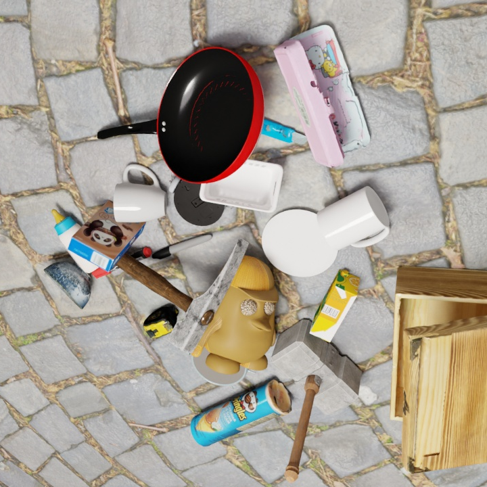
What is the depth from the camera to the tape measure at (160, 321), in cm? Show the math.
Edges: (143, 329), (178, 312)
True size across the view ≈ 8.0 cm
Apparent size = √((178 - 143)² + (329 - 312)²) = 39 px
Focal length ≈ 620 px
Depth = focal length · true size / apparent size = 620 · 8.0 / 39 = 127.2 cm
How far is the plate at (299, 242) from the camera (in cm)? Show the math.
Edges: (263, 250), (337, 250)
True size across the view ≈ 13.2 cm
Apparent size = 337 - 263 = 74 px
Depth = focal length · true size / apparent size = 620 · 13.2 / 74 = 110.6 cm
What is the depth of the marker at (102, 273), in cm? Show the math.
Edges: (90, 274), (151, 249)
True size across the view ≈ 13.3 cm
Apparent size = √((151 - 90)² + (274 - 249)²) = 66 px
Depth = focal length · true size / apparent size = 620 · 13.3 / 66 = 124.9 cm
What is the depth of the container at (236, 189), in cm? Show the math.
Edges: (201, 184), (278, 198)
True size across the view ≈ 13.2 cm
Apparent size = √((278 - 201)² + (198 - 184)²) = 78 px
Depth = focal length · true size / apparent size = 620 · 13.2 / 78 = 104.9 cm
